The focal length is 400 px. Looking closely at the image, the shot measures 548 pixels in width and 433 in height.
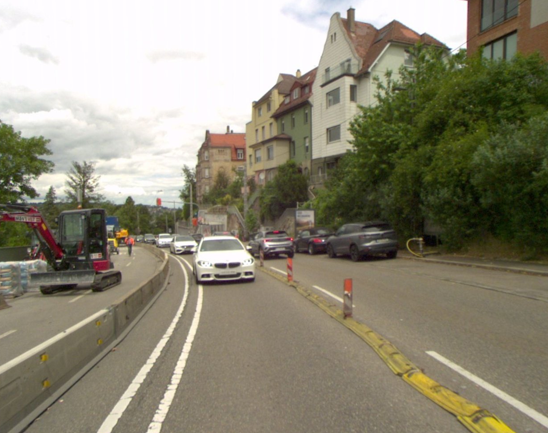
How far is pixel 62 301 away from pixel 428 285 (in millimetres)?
9826

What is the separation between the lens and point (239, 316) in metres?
7.96

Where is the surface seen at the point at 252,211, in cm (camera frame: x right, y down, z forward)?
(-258, -50, 4493)

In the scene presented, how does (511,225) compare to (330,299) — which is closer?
(330,299)

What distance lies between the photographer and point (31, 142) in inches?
893

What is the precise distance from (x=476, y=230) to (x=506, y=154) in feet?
20.0

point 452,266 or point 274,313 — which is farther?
point 452,266

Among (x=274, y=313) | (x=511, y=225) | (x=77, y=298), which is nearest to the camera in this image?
(x=274, y=313)

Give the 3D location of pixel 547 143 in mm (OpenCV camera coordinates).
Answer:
(7084, -1859, 11115)

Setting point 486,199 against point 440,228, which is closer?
point 486,199

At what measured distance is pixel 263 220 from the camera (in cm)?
4701

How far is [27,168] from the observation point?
2237 centimetres

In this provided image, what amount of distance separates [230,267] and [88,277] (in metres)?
3.97

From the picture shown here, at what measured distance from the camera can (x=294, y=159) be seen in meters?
51.2

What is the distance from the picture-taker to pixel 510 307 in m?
7.71

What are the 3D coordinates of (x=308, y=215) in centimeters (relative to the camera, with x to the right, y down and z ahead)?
(218, -3, 2685)

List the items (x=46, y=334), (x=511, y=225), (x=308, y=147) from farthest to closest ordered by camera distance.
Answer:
1. (x=308, y=147)
2. (x=511, y=225)
3. (x=46, y=334)

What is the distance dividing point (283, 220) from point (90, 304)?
111 feet

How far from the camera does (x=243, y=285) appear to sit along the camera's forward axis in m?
12.4

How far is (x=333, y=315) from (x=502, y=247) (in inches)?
369

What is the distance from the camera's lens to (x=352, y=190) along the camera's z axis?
2384 centimetres

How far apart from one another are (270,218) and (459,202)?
95.6 feet

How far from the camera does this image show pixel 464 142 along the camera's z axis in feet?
47.7
